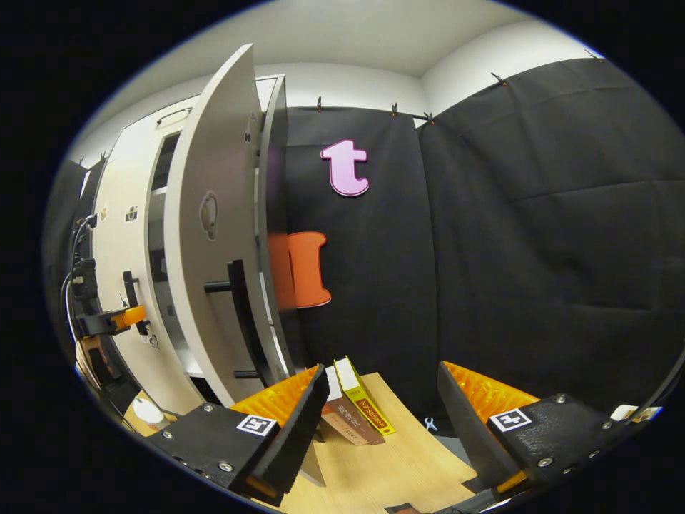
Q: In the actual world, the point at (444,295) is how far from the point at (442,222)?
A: It's about 7.6 inches.
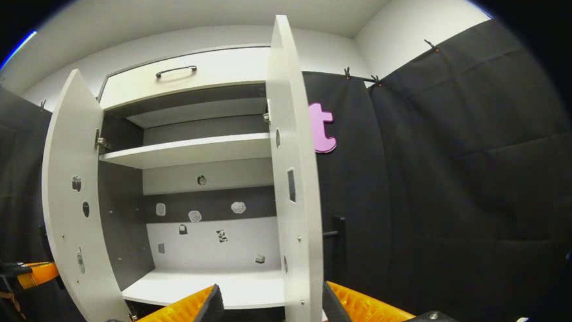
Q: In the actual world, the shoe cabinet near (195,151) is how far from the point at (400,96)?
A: It's about 45.2 inches.
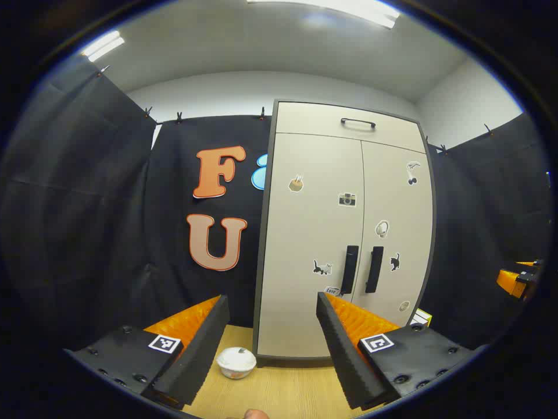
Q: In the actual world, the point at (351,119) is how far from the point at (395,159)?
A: It's about 8.2 inches.
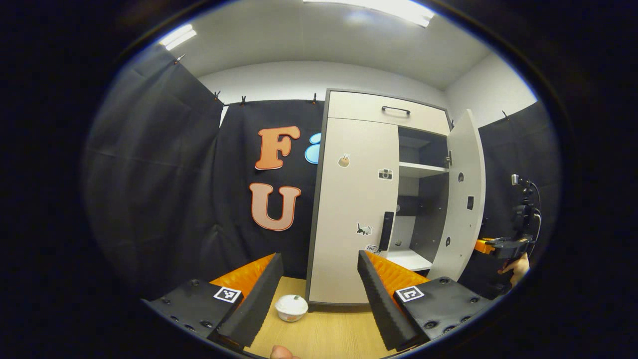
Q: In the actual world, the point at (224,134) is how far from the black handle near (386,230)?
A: It's about 51.1 inches.
